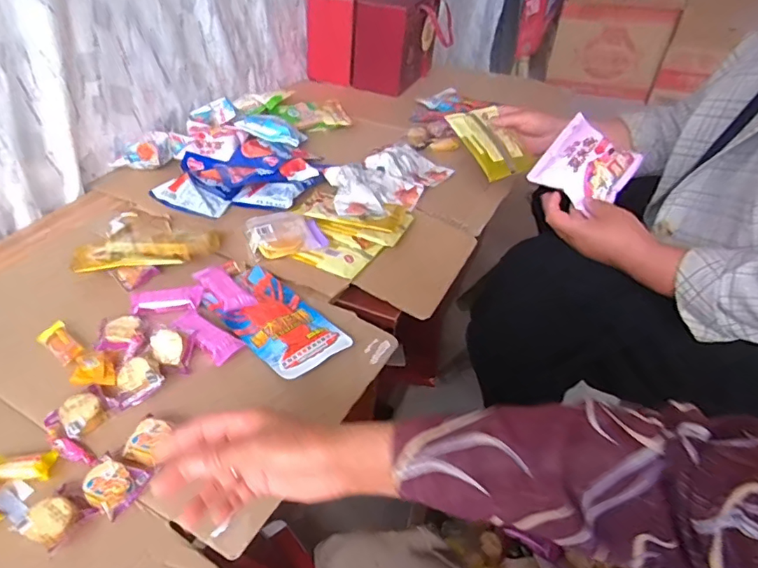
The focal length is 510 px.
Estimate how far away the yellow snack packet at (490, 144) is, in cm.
82.6
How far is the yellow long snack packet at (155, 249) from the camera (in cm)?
70.8
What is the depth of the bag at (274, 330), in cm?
63.5
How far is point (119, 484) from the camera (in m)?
0.459
